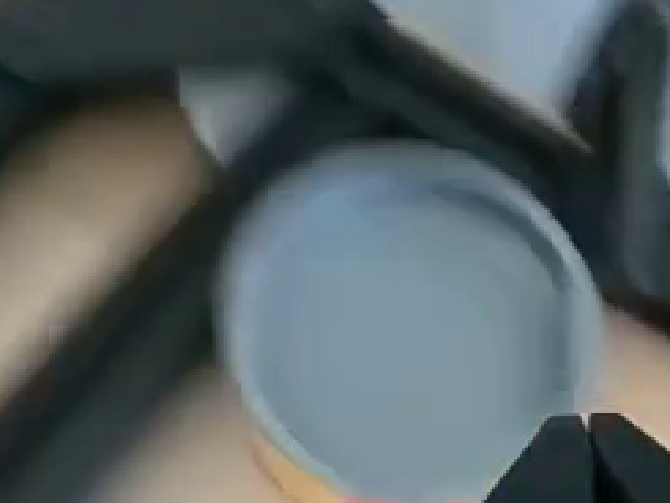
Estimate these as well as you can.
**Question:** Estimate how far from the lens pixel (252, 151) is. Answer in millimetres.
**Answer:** 179 millimetres

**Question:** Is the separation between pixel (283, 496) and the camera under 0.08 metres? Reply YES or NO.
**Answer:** NO

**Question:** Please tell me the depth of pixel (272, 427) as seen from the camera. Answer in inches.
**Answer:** 5.6 inches

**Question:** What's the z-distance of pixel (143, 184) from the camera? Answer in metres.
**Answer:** 0.195 metres

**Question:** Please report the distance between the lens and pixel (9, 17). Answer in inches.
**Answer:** 7.2 inches

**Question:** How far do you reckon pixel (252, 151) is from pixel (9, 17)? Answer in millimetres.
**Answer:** 51 millimetres

